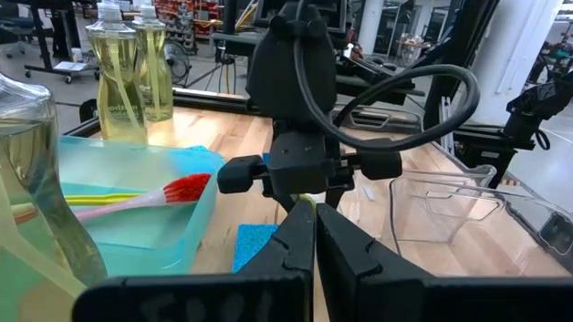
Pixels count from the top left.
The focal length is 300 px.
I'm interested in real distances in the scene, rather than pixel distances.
distance from point column 163, row 182 to point column 555, row 233 is roughly 563 mm
Relative to the camera, point column 111, row 108 sits at a depth of 497 mm.
Comparing how far point column 168, row 245 and point column 163, row 182 are from the camera, the nearer is point column 168, row 245.
The photo places point column 446, row 273 at a depth of 369 mm.
